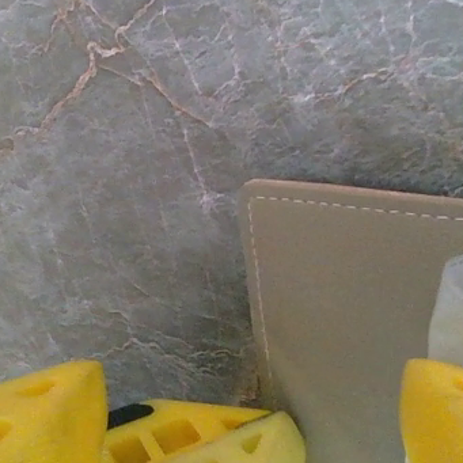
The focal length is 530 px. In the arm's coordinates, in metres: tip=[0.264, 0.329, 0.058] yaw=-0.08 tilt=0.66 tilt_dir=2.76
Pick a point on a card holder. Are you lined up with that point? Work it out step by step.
Card holder: pixel (353, 296)
Going straight down, the gripper lands at: (343, 304)
Offset right in the picture ≈ 0.003 m
Offset up in the picture ≈ 0.003 m
Picture right, in the arm's axes = (cos(yaw), sin(yaw)) = (cos(-0.08), sin(-0.08)) = (0.997, -0.080)
Picture up, in the arm's axes = (-sin(yaw), cos(yaw)) = (0.080, 0.997)
Move = offset right × picture right + offset up × picture up = 0.003 × (0.997, -0.080) + 0.003 × (0.080, 0.997) = (0.003, 0.003) m
Goal = tip + move = (0.264, 0.329) + (0.003, 0.003) = (0.267, 0.332) m
Length of the move = √(0.003² + 0.003²) = 0.004 m
Lined up (within 0.02 m)? 0.004 < 0.02, so yes
